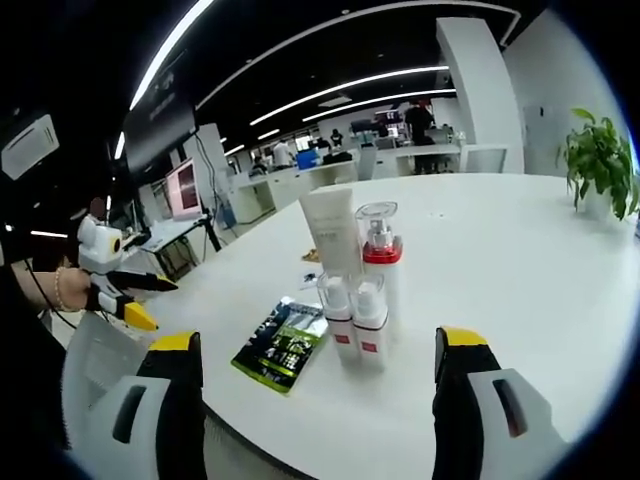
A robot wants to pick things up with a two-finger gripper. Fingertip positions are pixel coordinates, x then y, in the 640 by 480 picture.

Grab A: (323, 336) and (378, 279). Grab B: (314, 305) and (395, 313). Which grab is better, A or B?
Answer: B

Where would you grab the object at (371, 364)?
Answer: [[316, 297], [399, 312]]

